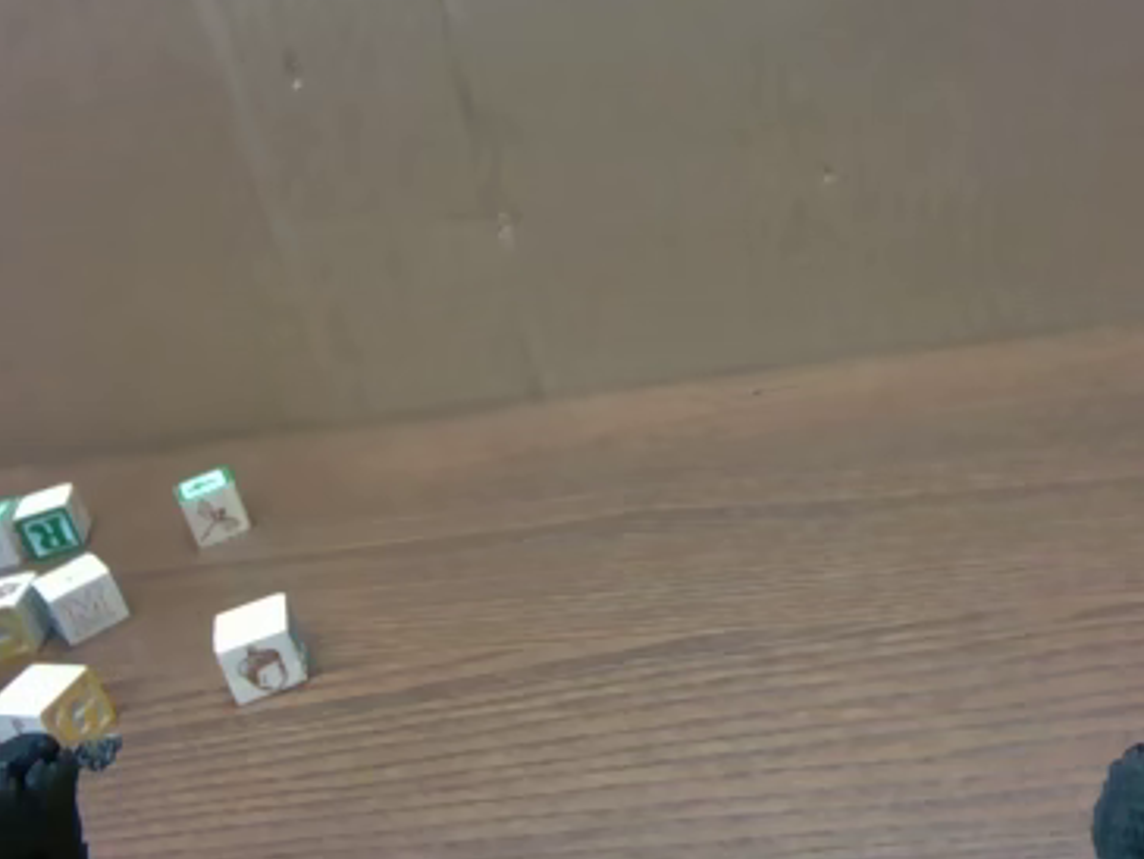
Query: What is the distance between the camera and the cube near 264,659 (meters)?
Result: 0.421 m.
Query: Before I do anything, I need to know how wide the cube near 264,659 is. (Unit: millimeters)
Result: 33 mm.
